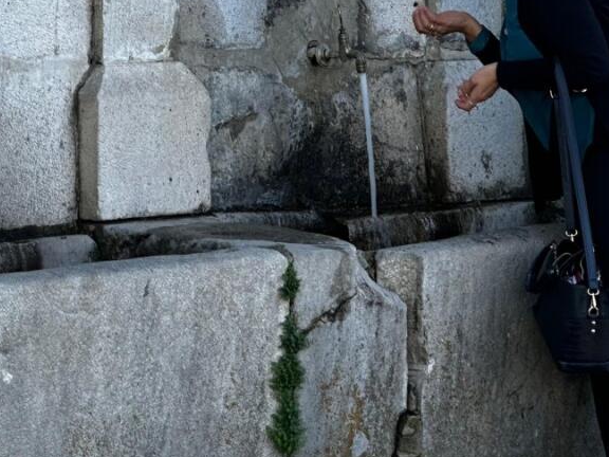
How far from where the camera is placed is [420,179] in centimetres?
664

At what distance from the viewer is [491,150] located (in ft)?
22.1

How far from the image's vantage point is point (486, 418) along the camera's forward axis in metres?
5.83

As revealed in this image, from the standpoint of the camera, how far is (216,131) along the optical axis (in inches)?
242

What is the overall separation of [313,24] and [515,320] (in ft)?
3.56

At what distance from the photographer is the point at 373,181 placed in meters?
6.37

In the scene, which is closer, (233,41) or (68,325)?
(68,325)

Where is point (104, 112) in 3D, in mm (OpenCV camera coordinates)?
(-510, -294, 5726)

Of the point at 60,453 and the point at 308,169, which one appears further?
the point at 308,169

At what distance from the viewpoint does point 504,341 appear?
584cm

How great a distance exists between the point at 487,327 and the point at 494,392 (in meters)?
0.18

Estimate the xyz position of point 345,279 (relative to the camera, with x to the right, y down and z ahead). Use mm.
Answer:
(98, 123, 5436)

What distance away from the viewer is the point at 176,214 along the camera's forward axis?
5922 mm

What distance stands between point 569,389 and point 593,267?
518mm

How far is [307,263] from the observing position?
5343 mm

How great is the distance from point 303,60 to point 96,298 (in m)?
1.58

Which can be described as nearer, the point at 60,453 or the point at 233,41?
the point at 60,453

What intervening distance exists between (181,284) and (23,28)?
3.11ft

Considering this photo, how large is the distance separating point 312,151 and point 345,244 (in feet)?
3.09

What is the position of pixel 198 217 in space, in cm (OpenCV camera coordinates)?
(-28, -3, 597)

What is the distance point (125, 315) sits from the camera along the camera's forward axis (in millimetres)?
5031
